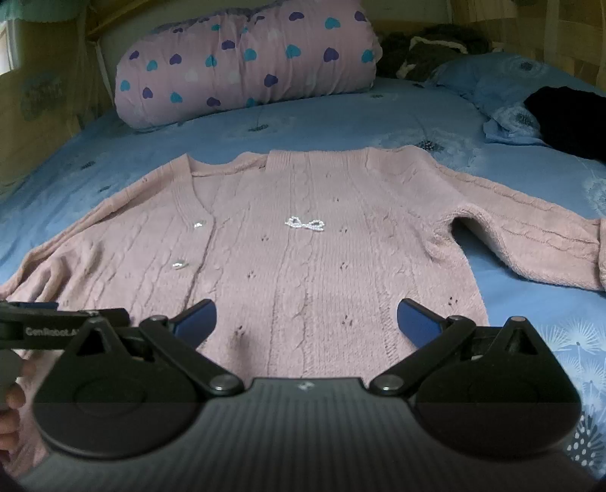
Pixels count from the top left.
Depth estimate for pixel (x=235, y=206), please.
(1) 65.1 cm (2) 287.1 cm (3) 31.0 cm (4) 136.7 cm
3
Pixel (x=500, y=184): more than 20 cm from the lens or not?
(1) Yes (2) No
1
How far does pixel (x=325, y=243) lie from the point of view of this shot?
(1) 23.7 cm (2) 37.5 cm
1
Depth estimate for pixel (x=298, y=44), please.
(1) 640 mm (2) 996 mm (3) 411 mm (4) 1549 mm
1
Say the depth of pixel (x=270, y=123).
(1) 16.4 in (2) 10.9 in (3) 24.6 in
3
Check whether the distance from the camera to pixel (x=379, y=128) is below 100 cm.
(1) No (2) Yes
2
